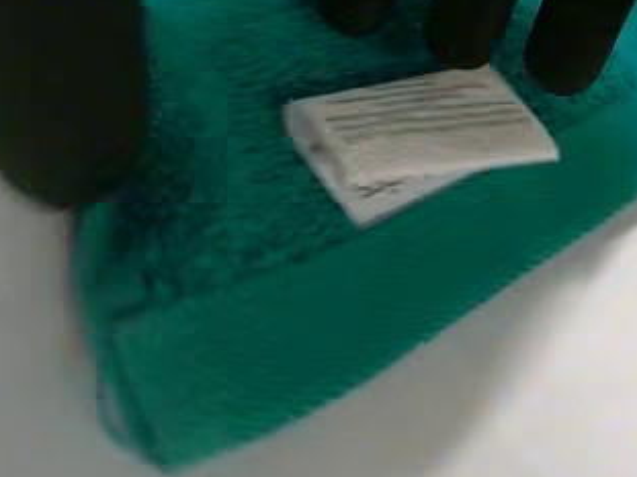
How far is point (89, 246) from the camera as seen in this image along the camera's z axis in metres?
0.108

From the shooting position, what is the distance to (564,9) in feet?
0.454

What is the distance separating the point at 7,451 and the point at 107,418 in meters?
0.011

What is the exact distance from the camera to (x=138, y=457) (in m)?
0.102

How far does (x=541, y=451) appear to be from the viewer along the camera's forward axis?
0.127 metres

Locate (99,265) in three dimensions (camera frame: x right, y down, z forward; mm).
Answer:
(-27, 3, 107)

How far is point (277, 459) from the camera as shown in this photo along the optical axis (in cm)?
10.8

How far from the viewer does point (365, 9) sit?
0.143m

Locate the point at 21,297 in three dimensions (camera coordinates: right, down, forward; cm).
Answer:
(-3.6, 0.7, 10.5)

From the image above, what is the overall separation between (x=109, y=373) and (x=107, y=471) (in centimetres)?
1.1

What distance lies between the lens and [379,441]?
0.381ft

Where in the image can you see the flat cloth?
(283, 234)

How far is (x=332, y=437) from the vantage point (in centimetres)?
11.3

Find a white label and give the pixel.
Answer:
[414, 140]
